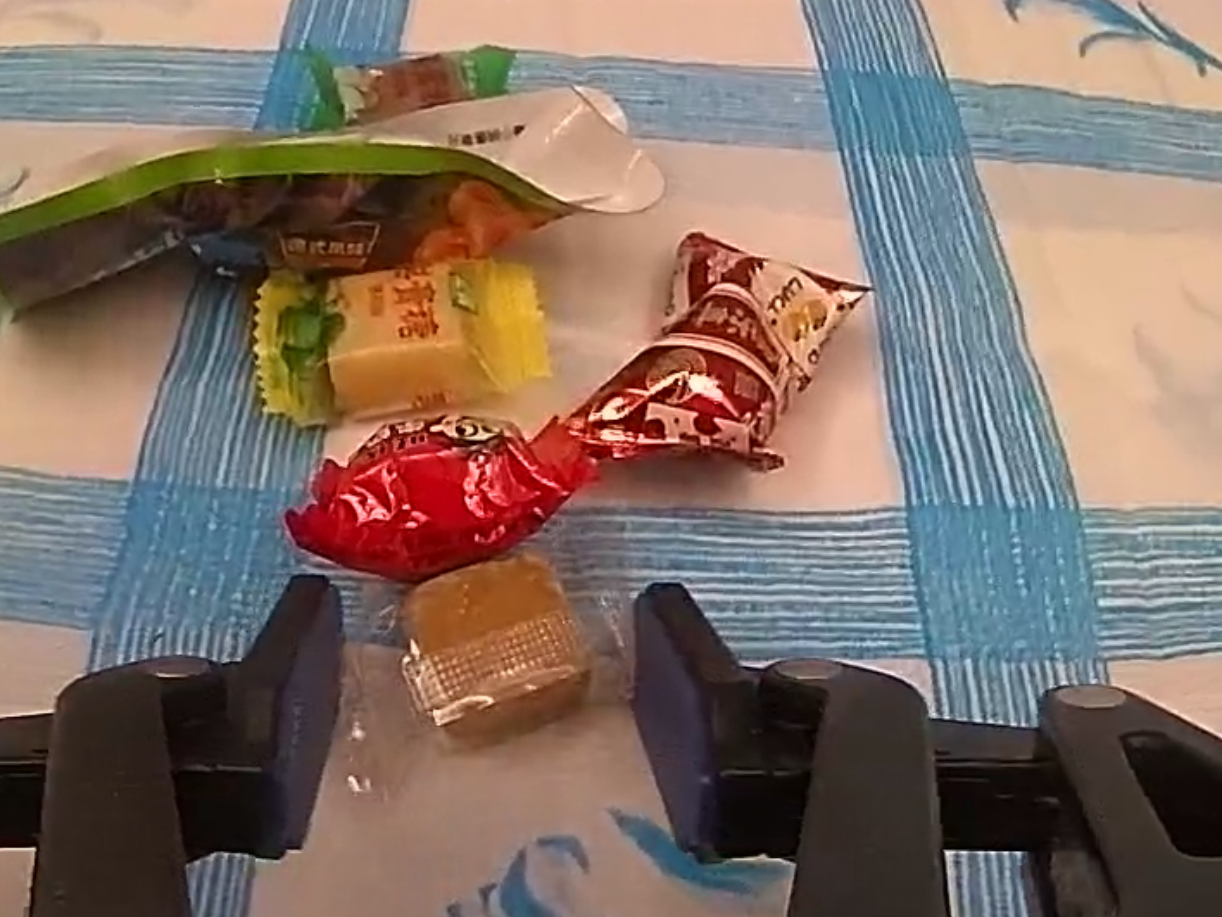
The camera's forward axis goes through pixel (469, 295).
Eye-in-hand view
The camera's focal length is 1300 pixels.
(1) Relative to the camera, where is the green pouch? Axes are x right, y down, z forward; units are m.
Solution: [-0.033, -0.014, 0.204]
